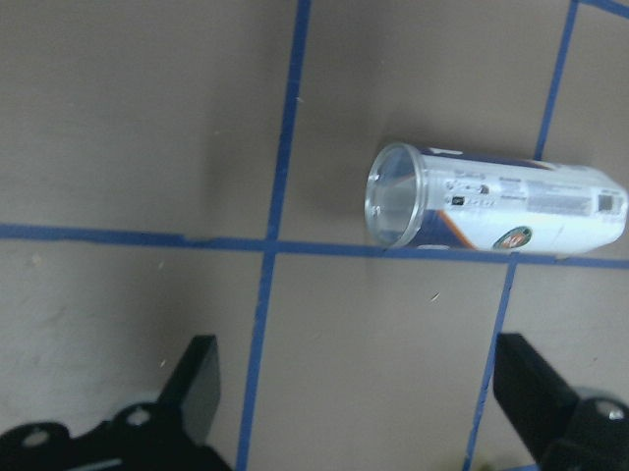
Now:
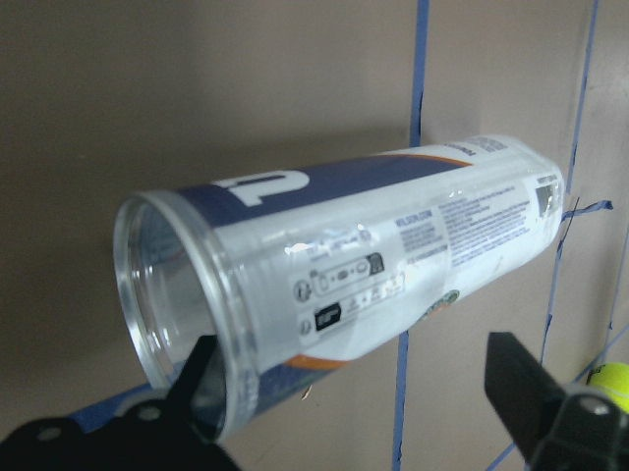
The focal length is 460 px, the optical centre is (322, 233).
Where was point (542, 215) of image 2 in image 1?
[600, 211]
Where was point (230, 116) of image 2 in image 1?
[432, 127]
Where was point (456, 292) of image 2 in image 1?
[529, 230]
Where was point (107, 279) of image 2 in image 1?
[362, 183]
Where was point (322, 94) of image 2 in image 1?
[480, 126]
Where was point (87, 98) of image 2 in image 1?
[378, 108]
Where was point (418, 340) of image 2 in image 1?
[518, 299]
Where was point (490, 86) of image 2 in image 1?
[602, 144]
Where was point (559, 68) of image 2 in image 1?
out of view
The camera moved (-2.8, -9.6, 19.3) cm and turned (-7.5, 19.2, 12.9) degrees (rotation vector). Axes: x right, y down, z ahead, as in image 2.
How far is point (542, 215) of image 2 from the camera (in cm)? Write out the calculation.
In image 1: (600, 211)
Lens distortion: small
With the camera's turn undone = (600, 211) rotated by (7.5, -19.2, -12.9) degrees = (407, 117)
Disparity in x = 407 − 542 = -135 px
Pixels from centre = 407 − 322 = 85 px
Depth = (focal length × move right − pixels from centre × move ahead) ÷ disparity = (460 × (-2.8) − 85 × 19.3) ÷ (-135) = (-1288 − 1640.5) ÷ (-135) = -2928.5 ÷ (-135) = 21.7 cm
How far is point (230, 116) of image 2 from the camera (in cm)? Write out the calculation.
In image 1: (432, 127)
Lens distortion: small
With the camera's turn undone = (432, 127) rotated by (7.5, -19.2, -12.9) degrees = (244, 58)
Disparity in y = 58 − 116 = -58 px
Pixels from centre = 58 − 233 = -175 px
Depth = (focal length × move down − pixels from centre × move ahead) ÷ disparity = (460 × (-9.6) − (-175) × 19.3) ÷ (-58) = (-4416 − (-3377.5)) ÷ (-58) = -1038.5 ÷ (-58) = 17.9 cm
